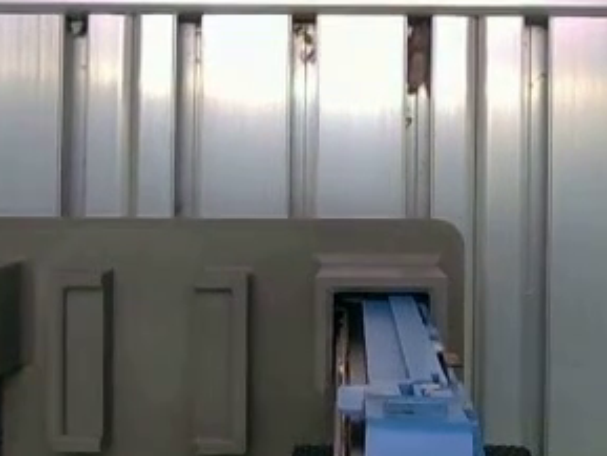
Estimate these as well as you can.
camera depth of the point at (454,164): 28.5 centimeters.
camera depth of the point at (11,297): 28.3 centimeters.
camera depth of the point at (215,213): 29.1 centimeters.
